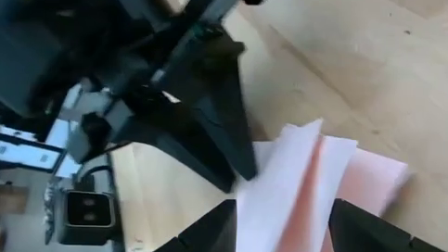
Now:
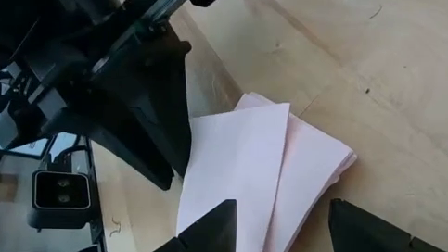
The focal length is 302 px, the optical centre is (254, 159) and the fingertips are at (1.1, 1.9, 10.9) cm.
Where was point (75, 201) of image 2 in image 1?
[99, 219]
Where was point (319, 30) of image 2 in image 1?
[332, 75]
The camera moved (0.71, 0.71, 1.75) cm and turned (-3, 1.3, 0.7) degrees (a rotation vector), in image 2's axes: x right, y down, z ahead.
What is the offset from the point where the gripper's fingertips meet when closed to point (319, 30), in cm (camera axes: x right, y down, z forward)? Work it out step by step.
In image 1: (332, 75)
Lens distortion: small
Corrected for the turn = (332, 75) rotated by (3, -1.3, -0.7) degrees = (325, 57)
Shift in y = 57 - 30 = 27 px
Pixels from centre = 57 - 159 = -102 px
Depth = (focal length × move down - pixels from centre × move ahead) / shift = (302 × 0.71 - (-102) × 1.75) / 27 = (214.42 - (-178.5)) / 27 = 392.92 / 27 = 14.6 cm
Right of the camera = (x - centre x) × depth / focal length = (319 - 254) × 14.6 / 302 = 3.1 cm
Down from the camera = (y - centre y) × depth / focal length = (30 - 159) × 14.6 / 302 = -6.2 cm
From the fingertips = (right, down, depth) - fingertips = (3.1, -6.2, 14.6) - (1.1, 1.9, 10.9) = (2.0, -8.1, 3.7) cm
Between the fingers? no
